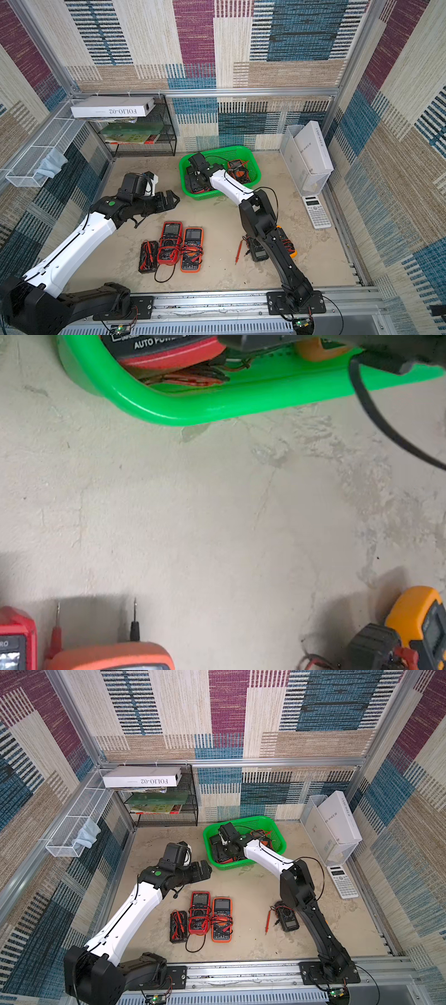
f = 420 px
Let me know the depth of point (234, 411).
240 mm
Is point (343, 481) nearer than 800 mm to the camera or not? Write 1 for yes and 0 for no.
1
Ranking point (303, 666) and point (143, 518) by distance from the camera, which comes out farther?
point (303, 666)
